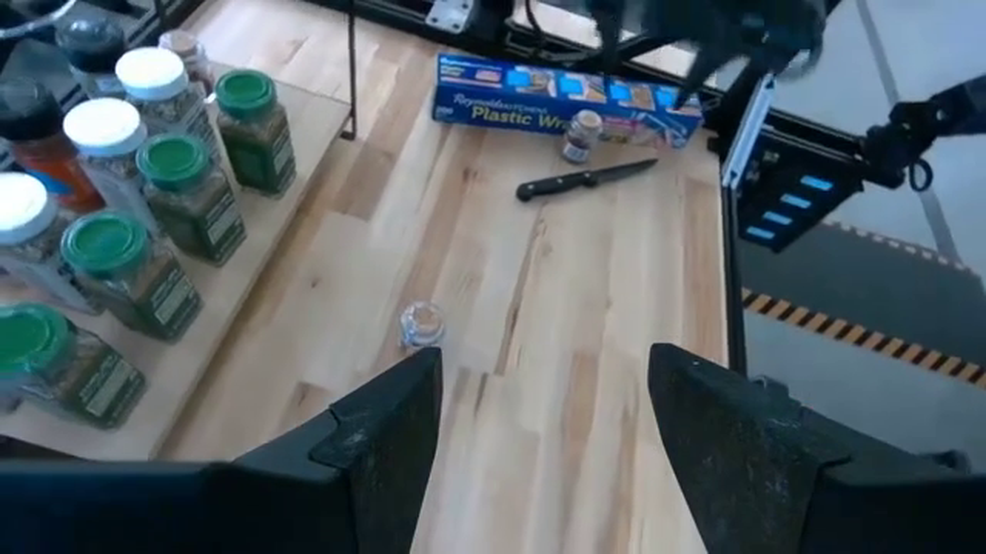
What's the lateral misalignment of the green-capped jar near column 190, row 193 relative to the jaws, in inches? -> left: 8.9
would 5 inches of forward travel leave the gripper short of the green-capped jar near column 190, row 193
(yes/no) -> Yes
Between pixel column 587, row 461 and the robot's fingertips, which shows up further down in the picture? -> Pixel column 587, row 461
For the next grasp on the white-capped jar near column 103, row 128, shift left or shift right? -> left
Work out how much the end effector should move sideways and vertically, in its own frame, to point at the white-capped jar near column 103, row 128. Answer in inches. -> left: 11.0; up: 1.5
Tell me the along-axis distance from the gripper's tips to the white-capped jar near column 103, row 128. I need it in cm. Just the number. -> 25.5
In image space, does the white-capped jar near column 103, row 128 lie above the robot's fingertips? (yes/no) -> Yes
